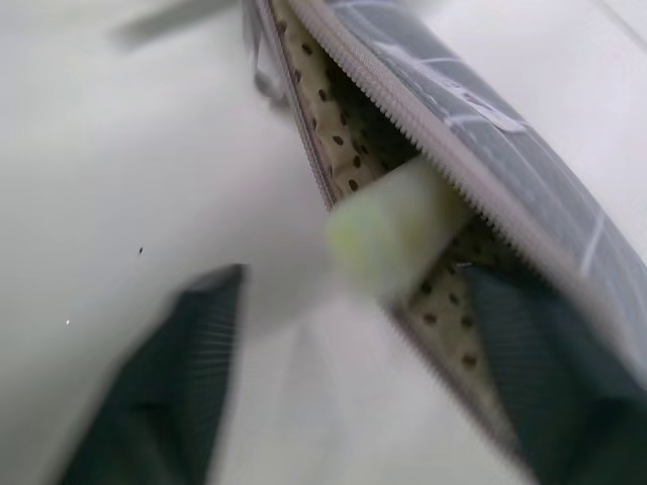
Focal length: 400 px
Estimate how far pixel 309,462 lies from pixel 484,324 in the physical scene. A rough figure will do. Don't use digits.
eight centimetres
At what distance from the camera does pixel 238,283 appear? A rough figure will do. Don't use digits.
nine centimetres
Distance from pixel 238,283 to pixel 355,123? A rough figure will do. Don't use digits.
five centimetres
Which has the lower depth value, pixel 166,34 or pixel 302,458?
pixel 302,458
What depth does the camera see pixel 309,462 at? A rough figure will do. Don't use digits.
thirteen centimetres
